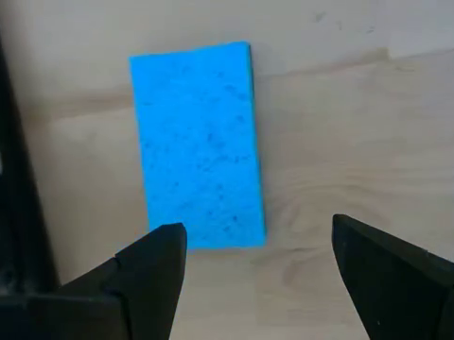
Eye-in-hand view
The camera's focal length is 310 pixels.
How far must the jaws travel forward to reach the level of the sponge @ (198, 143) (cm)? Tell me briefly.

5.5 centimetres ahead.

Gripper-to-sponge @ (198, 143) alignment offset, please. Report lengths in cm. Answer in a sentence.

Go 2.5 centimetres to the left and 1.6 centimetres up.

